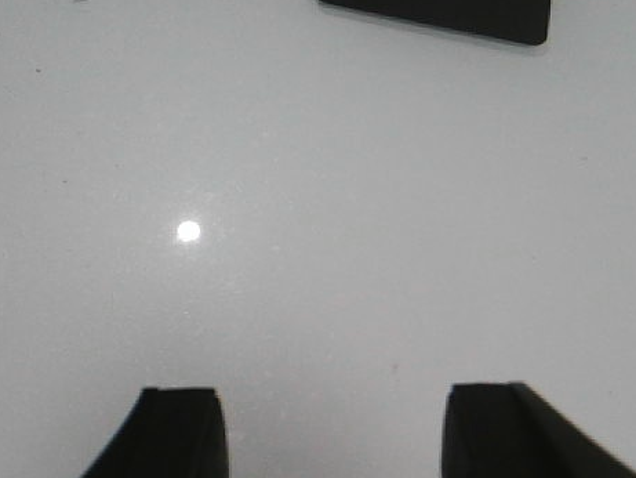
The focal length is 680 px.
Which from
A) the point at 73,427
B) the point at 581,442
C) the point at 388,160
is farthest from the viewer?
the point at 388,160

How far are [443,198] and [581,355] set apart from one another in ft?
0.378

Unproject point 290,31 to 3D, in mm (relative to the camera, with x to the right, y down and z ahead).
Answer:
(-19, -141, 467)

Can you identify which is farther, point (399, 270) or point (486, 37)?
point (486, 37)

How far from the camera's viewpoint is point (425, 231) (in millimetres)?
386

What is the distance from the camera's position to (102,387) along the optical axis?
0.328 metres

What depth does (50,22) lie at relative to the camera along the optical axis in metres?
0.459

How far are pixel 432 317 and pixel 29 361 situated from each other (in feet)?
0.669

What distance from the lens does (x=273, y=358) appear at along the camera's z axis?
34.1cm

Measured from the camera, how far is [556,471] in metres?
0.088

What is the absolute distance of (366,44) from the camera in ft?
1.523

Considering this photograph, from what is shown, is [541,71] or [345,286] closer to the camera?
[345,286]

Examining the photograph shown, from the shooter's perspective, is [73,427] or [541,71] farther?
[541,71]

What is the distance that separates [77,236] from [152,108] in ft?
0.325

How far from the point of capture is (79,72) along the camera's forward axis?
437 mm

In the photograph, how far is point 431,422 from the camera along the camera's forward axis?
1.074 ft

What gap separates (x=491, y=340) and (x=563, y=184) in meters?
0.117

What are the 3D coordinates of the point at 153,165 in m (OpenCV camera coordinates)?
(-0.097, -0.043, 0.401)

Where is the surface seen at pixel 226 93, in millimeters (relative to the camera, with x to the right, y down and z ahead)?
(-58, -92, 434)

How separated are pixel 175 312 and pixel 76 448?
79mm

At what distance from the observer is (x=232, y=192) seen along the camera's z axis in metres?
0.393

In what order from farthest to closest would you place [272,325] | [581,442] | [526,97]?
[526,97] → [272,325] → [581,442]

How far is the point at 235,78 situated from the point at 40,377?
8.66 inches
